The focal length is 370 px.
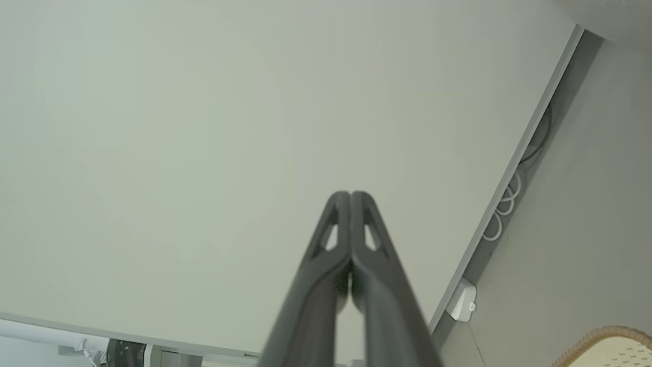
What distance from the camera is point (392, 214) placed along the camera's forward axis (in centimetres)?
75.8

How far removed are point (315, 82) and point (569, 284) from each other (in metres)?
0.562

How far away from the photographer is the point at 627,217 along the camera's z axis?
518 mm

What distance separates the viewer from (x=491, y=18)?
599mm

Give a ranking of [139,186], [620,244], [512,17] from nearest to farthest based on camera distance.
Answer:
[620,244] → [512,17] → [139,186]

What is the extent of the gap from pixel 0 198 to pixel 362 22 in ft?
2.457

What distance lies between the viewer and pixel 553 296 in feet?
2.070

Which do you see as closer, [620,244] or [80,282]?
[620,244]

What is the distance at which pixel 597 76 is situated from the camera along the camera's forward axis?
2.076ft

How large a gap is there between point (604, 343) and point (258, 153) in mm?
584

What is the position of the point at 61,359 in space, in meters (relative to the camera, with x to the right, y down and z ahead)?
(-0.671, 0.446, 0.956)

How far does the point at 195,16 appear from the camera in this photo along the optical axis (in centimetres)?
59.2

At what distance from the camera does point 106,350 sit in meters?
0.937

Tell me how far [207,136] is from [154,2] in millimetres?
224

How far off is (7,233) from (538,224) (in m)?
1.063

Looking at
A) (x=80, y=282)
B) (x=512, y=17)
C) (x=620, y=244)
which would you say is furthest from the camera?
(x=80, y=282)

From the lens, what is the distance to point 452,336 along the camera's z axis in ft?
3.082

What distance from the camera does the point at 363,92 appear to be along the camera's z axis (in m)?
0.650

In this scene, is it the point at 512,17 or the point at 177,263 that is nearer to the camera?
the point at 512,17

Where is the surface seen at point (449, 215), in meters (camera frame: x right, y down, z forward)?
(0.261, 0.069, 0.767)

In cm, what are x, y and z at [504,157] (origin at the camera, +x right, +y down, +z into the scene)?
(35.7, -5.3, 71.2)

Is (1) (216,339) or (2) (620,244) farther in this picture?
(1) (216,339)

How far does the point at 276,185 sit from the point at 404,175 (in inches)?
9.96
